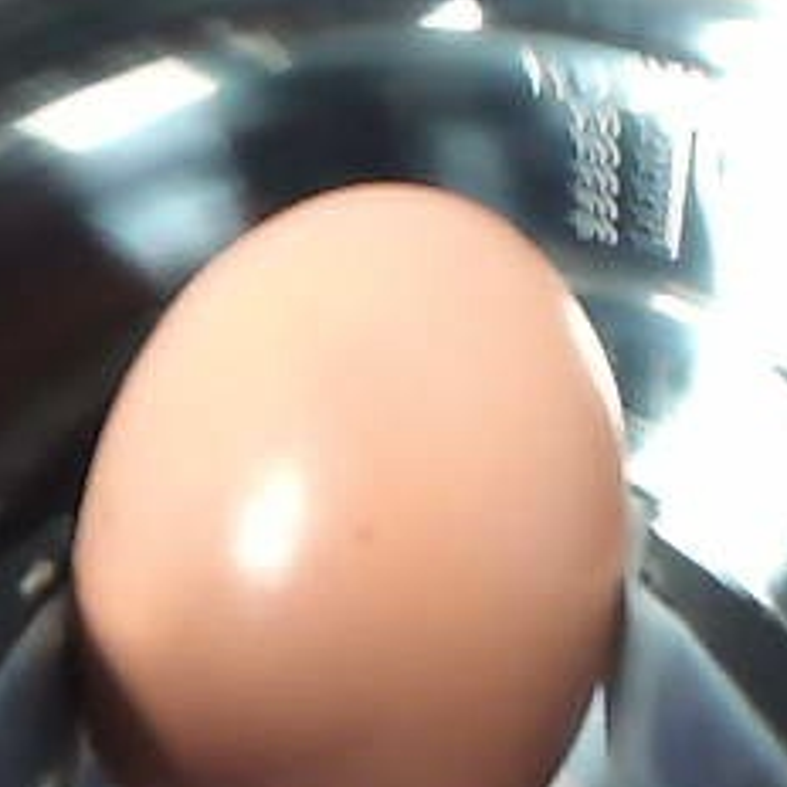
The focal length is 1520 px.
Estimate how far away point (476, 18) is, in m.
0.204
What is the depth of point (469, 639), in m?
0.101
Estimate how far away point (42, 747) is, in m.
0.108
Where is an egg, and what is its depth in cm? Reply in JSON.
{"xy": [354, 554], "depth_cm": 10.0}
